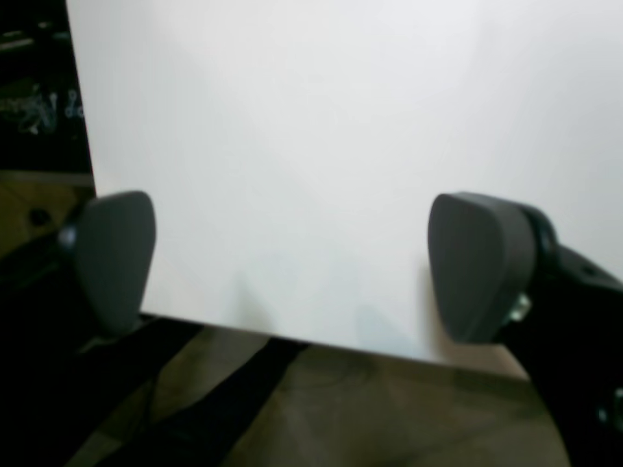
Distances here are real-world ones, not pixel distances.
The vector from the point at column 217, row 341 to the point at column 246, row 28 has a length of 50 inches.
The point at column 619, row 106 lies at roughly 6 inches from the camera.
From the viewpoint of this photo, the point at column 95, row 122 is 11 inches away.
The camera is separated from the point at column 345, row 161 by 8 inches.
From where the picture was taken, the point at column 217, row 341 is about 51 inches away.
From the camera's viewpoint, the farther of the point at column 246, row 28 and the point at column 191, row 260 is the point at column 191, row 260.
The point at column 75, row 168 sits 34 inches from the camera.
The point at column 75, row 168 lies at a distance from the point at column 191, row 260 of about 33 inches.
